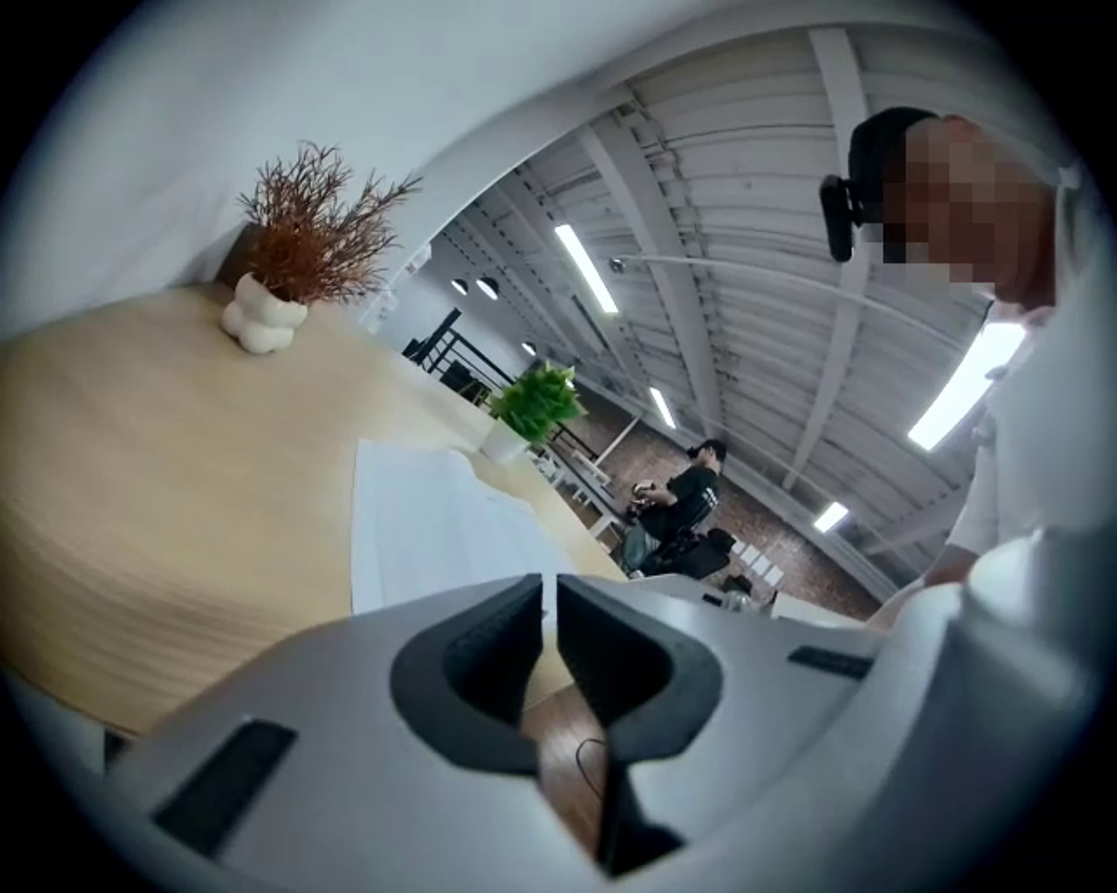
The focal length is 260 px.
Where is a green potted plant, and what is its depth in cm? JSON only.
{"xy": [541, 398], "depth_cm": 59.5}
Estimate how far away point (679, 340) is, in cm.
269.3
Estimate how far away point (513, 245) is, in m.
4.01
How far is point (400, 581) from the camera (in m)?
0.18
